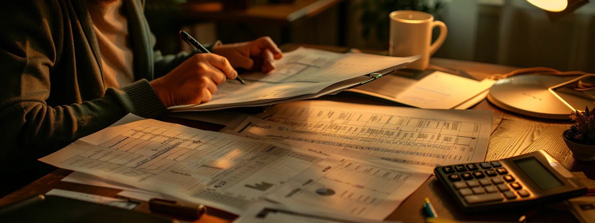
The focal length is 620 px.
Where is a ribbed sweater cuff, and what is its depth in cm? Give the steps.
Location: (144, 100)
Edge pixels: (129, 84), (159, 116)
Span in pixels = sqrt((159 - 129)^2 + (116 - 84)^2) = 44 px
True span ≈ 5.8 cm
Depth = focal length * true span / span in pixels = 620 * 5.8 / 44 = 81.7 cm
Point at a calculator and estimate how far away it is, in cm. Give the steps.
Location: (510, 182)
Edge pixels: (443, 184), (586, 186)
Span in pixels = sqrt((586 - 443)^2 + (186 - 184)^2) = 143 px
True span ≈ 14.1 cm
Depth = focal length * true span / span in pixels = 620 * 14.1 / 143 = 61.1 cm
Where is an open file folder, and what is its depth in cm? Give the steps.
Location: (301, 80)
Edge pixels: (169, 108), (417, 56)
Span in pixels = sqrt((417 - 169)^2 + (108 - 56)^2) = 253 px
True span ≈ 36.2 cm
Depth = focal length * true span / span in pixels = 620 * 36.2 / 253 = 88.7 cm
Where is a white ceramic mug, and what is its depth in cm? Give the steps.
Location: (414, 36)
Edge pixels: (395, 11), (429, 63)
Span in pixels = sqrt((429 - 395)^2 + (63 - 11)^2) = 62 px
True span ≈ 10.0 cm
Depth = focal length * true span / span in pixels = 620 * 10.0 / 62 = 100.0 cm
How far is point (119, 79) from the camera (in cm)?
99.8
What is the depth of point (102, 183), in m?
0.64
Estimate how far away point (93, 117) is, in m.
0.78
